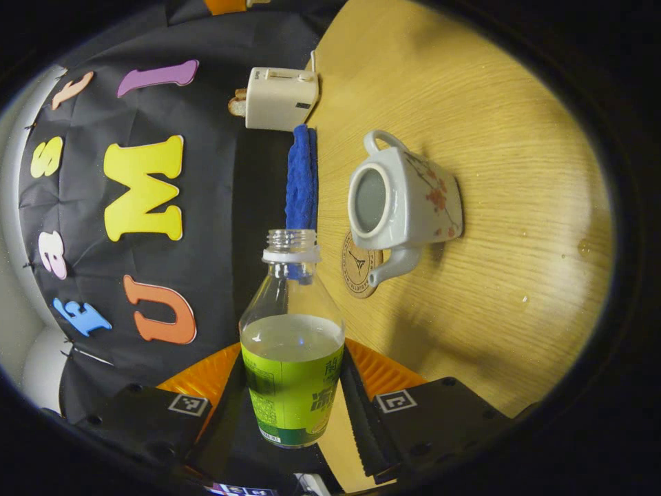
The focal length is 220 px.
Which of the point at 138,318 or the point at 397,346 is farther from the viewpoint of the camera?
the point at 138,318

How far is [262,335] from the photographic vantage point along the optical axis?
93mm

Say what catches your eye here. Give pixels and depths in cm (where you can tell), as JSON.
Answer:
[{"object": "table", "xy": [510, 227]}, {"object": "round coaster", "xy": [357, 265], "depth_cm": 27.4}, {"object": "water bottle", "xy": [292, 344]}, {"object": "teapot", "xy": [400, 203]}, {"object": "folded blue towel", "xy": [301, 178], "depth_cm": 39.9}, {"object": "white toaster", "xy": [279, 98], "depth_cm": 33.8}]

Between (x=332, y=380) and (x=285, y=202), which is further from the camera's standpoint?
(x=285, y=202)

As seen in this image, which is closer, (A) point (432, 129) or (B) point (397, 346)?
(A) point (432, 129)

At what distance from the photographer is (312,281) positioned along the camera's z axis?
0.107m

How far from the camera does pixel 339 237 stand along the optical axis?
32.3cm

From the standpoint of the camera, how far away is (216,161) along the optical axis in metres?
0.517

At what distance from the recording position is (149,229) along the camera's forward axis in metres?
0.490

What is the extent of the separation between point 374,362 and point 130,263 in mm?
767

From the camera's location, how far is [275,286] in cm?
10.2

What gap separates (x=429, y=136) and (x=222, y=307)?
0.710 metres

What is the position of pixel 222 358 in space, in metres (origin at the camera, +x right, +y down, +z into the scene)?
(-0.056, 0.070, 0.096)

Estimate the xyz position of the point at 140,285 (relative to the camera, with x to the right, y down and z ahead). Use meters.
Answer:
(-0.620, 0.142, 0.517)

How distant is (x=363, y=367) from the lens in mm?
96

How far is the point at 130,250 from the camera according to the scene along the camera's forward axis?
1.583 feet

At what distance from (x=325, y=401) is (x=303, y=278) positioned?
0.282 ft

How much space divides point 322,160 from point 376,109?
0.185m
